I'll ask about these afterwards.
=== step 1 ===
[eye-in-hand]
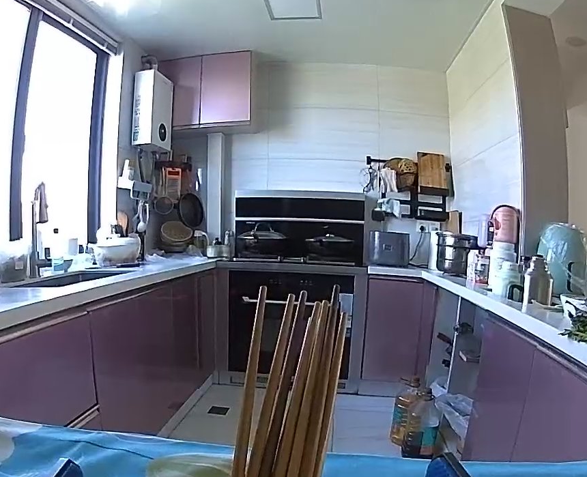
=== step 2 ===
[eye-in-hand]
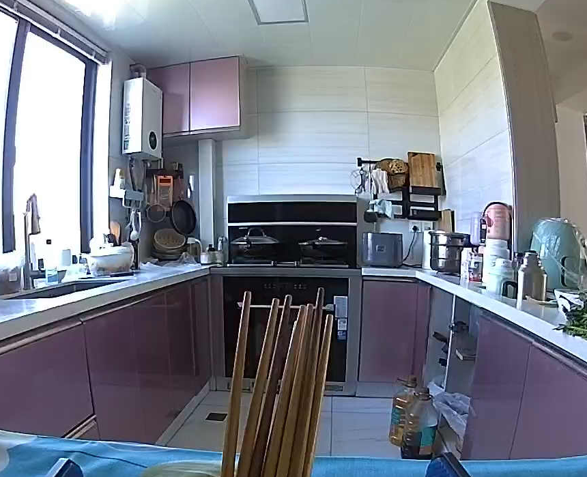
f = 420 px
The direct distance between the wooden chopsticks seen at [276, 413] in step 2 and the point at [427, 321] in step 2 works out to 220 cm.
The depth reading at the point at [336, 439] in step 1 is 183 cm.
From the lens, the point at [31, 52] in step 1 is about 162 cm away.
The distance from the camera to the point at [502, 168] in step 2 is 182 cm.
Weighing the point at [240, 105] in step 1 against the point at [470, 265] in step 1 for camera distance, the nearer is the point at [470, 265] in step 1.
